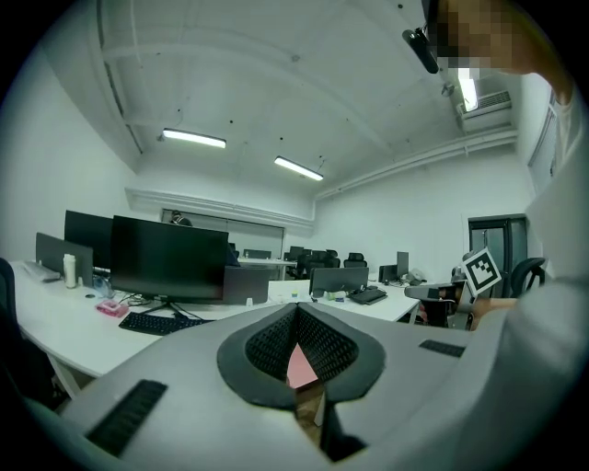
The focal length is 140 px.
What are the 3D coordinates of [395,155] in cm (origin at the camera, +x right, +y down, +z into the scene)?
(213.1, -171.0, 235.7)

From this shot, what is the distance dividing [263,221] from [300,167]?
6.285ft

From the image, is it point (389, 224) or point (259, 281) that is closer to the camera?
point (259, 281)

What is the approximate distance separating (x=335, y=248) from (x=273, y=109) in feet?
11.20

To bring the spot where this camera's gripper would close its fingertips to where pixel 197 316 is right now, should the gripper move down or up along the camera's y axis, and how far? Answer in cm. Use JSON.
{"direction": "down", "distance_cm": 36.7}

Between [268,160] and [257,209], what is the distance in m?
1.30

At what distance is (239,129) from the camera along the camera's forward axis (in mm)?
2294

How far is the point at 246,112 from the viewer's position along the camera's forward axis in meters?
1.93

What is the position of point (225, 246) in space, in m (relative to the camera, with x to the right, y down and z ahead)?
(-0.362, 0.059, 0.663)

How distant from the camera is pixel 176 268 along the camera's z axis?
531 mm

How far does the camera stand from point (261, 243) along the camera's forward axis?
4.06 meters

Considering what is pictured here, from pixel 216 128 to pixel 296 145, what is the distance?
5.728 ft

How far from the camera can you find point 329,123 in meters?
2.13

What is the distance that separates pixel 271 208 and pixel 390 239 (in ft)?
9.94

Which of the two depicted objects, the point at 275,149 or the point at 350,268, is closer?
the point at 350,268

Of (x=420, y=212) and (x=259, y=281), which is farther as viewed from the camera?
(x=420, y=212)

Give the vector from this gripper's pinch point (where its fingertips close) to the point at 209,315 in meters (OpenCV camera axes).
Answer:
(-0.471, 0.385, 0.500)

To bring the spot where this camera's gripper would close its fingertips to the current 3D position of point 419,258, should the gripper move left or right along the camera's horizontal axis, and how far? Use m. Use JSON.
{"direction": "right", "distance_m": 2.164}

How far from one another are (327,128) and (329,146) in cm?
50.8

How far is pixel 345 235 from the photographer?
341.3 centimetres

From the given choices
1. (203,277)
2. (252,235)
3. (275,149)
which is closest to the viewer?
(203,277)

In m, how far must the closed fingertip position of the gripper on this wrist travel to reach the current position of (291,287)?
1.36

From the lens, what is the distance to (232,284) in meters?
0.78

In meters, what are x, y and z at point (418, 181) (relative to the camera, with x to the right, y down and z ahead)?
(2.358, -1.021, 2.063)

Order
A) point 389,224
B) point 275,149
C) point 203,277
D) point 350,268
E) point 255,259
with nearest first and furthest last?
point 203,277, point 350,268, point 389,224, point 275,149, point 255,259

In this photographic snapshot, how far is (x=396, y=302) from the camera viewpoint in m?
0.98

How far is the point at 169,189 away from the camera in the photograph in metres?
2.58
